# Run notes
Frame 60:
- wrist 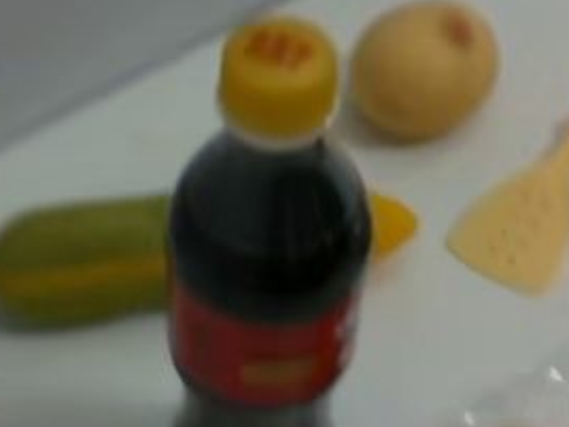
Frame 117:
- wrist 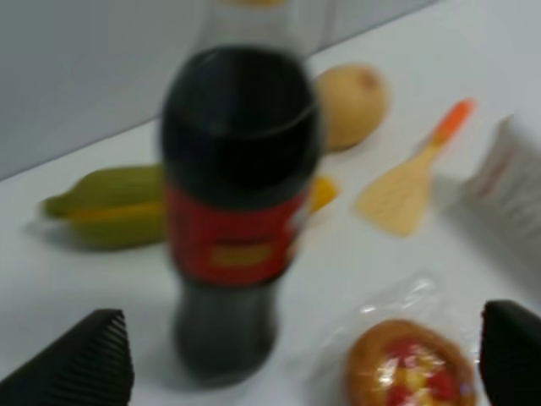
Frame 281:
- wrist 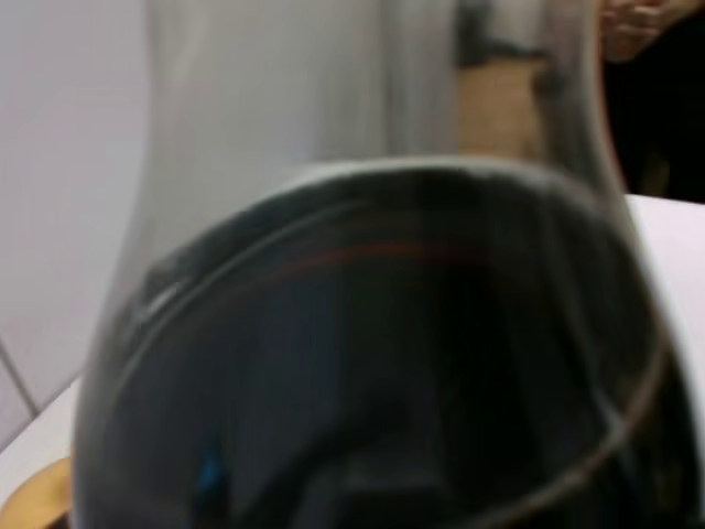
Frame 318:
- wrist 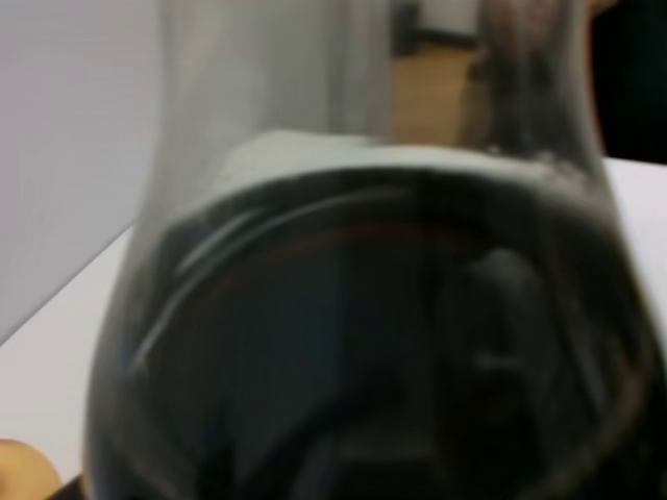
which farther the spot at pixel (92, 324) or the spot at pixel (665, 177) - The spot at pixel (665, 177)
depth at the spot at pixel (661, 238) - 40.4 cm
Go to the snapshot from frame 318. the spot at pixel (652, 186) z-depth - 46.0 cm
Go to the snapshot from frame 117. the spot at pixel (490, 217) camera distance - 35.2 cm
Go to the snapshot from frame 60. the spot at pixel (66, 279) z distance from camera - 48.1 cm
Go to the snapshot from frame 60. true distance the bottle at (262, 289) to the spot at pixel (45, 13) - 23.5 cm
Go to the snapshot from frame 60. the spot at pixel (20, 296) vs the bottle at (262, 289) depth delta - 13.4 cm
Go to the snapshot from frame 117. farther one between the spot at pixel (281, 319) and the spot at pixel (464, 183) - The spot at pixel (464, 183)
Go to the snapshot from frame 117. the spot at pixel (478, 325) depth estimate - 29.2 cm
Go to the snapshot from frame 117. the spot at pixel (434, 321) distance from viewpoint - 28.9 cm
